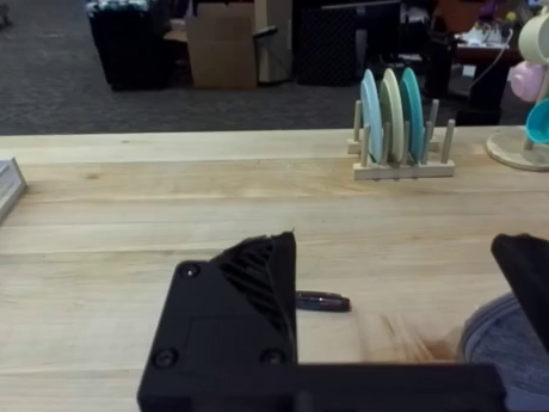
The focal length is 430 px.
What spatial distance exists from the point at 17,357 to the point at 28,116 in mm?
3032

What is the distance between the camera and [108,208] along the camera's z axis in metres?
0.511

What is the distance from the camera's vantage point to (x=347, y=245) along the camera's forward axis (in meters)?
0.441

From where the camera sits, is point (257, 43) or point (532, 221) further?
point (257, 43)

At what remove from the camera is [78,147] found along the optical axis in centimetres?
64.0

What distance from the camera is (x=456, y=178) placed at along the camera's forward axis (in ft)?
1.752

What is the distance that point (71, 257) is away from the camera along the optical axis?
44.6cm

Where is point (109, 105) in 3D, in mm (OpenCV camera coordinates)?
(-1125, -685, 3047)

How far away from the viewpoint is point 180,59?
3.581 meters

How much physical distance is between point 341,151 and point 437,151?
0.131 metres

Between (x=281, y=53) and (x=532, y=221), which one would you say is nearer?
(x=532, y=221)

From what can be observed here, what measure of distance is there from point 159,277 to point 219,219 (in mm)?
101

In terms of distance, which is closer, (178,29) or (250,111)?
(250,111)

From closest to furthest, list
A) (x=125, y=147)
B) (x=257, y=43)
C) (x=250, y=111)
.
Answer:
(x=125, y=147) → (x=250, y=111) → (x=257, y=43)

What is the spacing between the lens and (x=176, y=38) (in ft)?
10.695

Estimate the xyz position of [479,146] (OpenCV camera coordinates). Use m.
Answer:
(0.288, -0.084, 0.598)

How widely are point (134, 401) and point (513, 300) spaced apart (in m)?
0.271

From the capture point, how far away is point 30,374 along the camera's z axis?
0.338 meters

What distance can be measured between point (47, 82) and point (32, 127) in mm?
802

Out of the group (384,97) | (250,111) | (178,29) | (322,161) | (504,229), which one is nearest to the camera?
(504,229)

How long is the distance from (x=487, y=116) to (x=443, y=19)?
726 millimetres

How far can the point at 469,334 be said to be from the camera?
0.973 feet

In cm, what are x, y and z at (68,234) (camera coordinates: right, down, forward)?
(-21.8, 3.1, 47.5)
